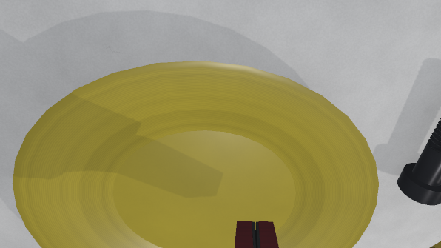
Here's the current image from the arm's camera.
1. From the fingertips, how would one move along the gripper's axes to arrive at the bolt at [440, 152]?
right: 4.0 in, then up: 2.0 in, then forward: 0.4 in
